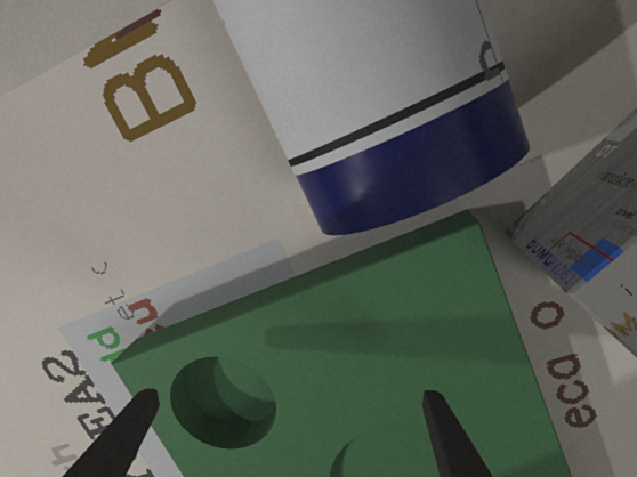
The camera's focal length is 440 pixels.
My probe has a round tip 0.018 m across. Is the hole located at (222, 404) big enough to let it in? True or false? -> true
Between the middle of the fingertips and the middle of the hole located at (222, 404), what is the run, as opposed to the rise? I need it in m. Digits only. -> 0.035
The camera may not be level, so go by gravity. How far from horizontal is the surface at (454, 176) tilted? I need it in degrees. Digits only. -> 13
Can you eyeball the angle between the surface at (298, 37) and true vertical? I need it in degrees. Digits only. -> 66
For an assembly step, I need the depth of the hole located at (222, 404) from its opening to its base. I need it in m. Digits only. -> 0.013
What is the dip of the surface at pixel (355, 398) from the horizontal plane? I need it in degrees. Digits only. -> 0
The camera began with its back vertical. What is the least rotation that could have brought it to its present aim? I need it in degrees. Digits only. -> 72
